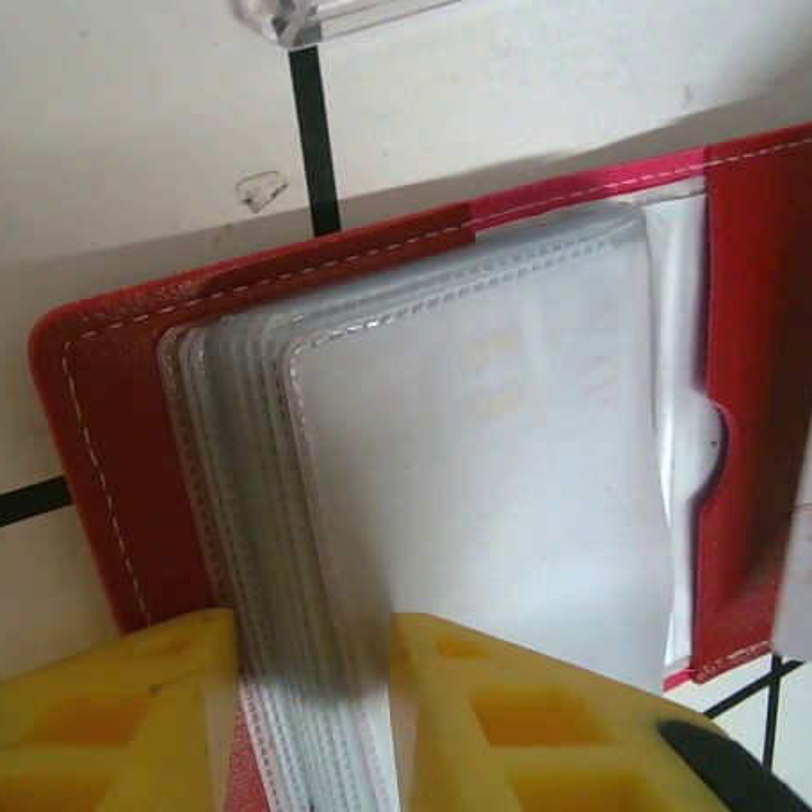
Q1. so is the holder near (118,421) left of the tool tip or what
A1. Yes

